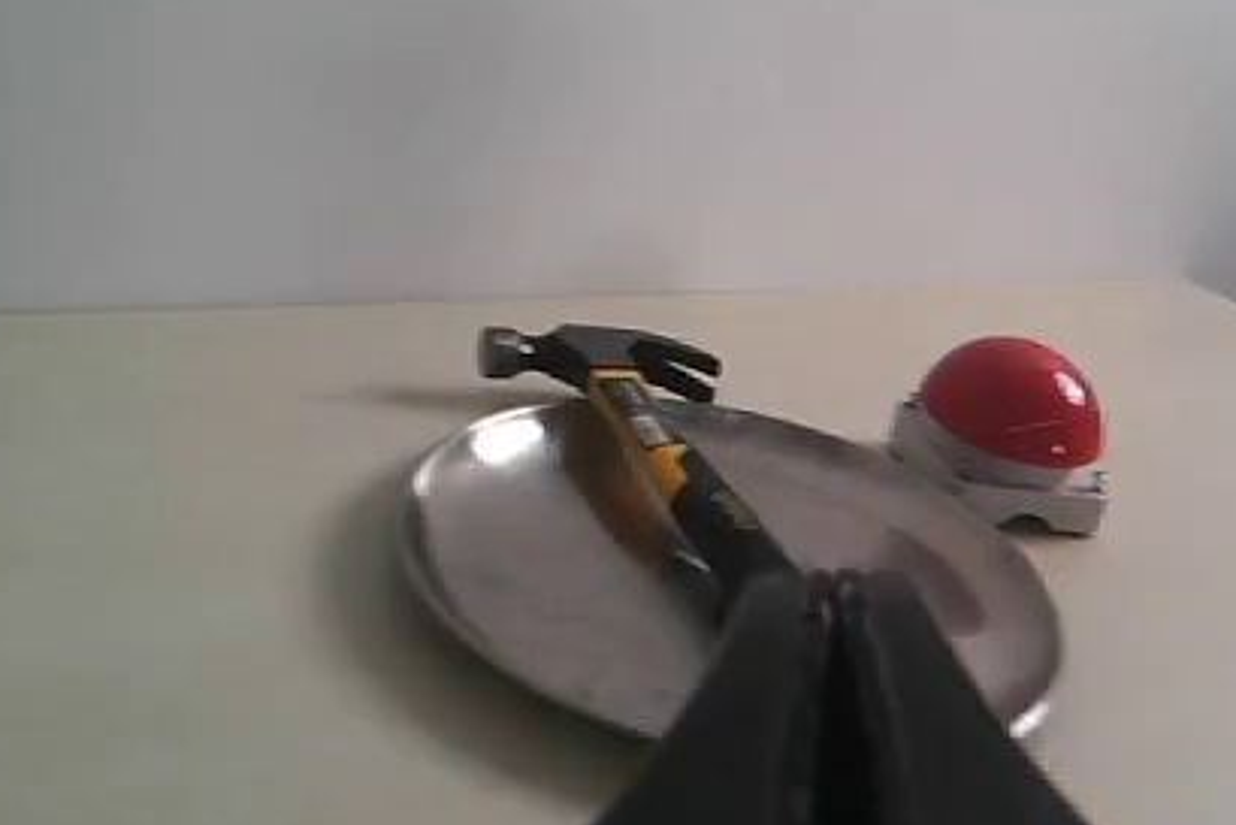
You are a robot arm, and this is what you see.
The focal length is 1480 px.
Which object lies further away from the lens, the plate at (545,554) or the red button at (1001,394)?
=> red button
I'm wondering how far the red button at (1001,394) is from the hammer at (611,364). Report lengths in centimeters. Digits only.
=> 18.8
Can you estimate how long the red button at (1001,394) is, in centimeters? Digits only.
=> 8.2
